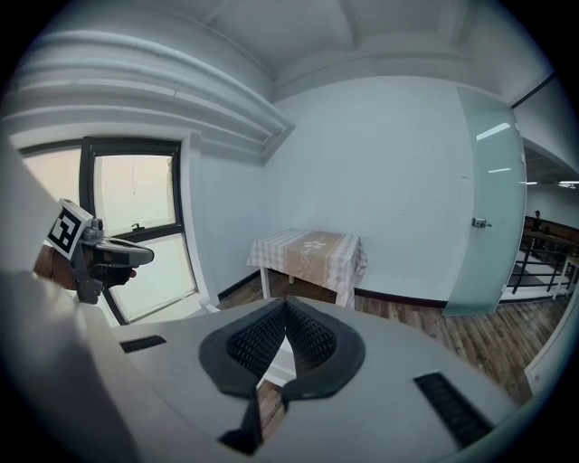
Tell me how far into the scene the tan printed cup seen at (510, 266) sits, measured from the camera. This photo doesn't show any tan printed cup.
distance camera the table seen at (309, 253) approximately 0.90 m
